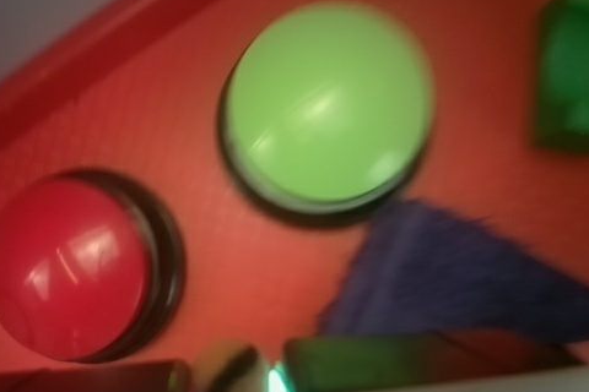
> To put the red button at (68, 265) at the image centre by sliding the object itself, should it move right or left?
Right.
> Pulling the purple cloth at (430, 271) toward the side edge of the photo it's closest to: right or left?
Right.
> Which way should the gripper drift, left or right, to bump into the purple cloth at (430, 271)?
Right.
